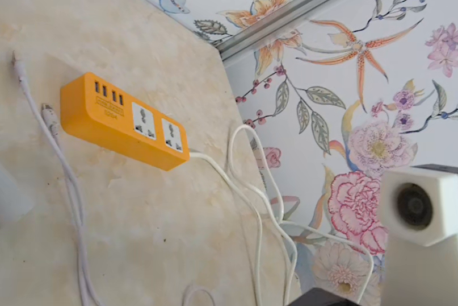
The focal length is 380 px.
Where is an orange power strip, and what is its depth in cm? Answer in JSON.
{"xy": [103, 115], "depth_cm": 35.3}
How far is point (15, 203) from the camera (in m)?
0.249
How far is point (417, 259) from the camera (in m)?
0.180
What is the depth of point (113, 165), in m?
0.384
